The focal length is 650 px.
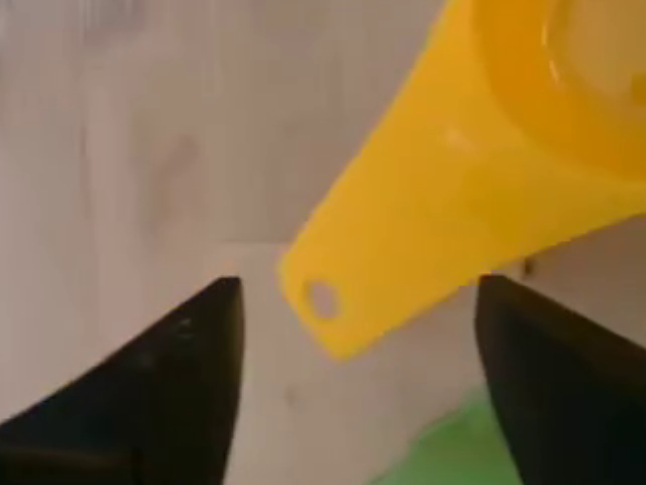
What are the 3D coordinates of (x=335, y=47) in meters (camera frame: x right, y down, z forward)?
(0.003, -0.051, 0.167)

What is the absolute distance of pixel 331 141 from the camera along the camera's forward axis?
17.1cm

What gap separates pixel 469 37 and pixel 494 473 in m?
0.096

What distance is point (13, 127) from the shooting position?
0.226 m

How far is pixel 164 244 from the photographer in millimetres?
201

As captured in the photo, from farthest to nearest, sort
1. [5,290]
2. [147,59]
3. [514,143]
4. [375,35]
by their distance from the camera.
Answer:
[5,290]
[147,59]
[375,35]
[514,143]

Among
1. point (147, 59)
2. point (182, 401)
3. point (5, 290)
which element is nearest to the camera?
point (182, 401)

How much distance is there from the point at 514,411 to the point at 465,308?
6.8cm

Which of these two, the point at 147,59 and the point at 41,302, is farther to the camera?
the point at 41,302

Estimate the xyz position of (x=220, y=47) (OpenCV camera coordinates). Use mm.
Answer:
(-29, -56, 182)

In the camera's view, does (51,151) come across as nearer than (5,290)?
Yes

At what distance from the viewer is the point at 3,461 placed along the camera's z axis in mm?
37

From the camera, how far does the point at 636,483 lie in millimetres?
67

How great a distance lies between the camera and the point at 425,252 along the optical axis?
0.398 feet

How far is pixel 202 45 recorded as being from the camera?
185 mm

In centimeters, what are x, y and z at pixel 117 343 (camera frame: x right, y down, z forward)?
(-6.8, 3.3, 21.5)

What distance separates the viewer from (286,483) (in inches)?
7.57

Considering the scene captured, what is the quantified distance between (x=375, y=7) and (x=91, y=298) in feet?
0.436

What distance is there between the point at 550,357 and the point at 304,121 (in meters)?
0.107

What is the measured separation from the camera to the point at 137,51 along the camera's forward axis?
0.196 metres

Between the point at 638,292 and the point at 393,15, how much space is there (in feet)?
0.280

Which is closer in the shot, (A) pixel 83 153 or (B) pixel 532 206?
(B) pixel 532 206

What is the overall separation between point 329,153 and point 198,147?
1.69 inches
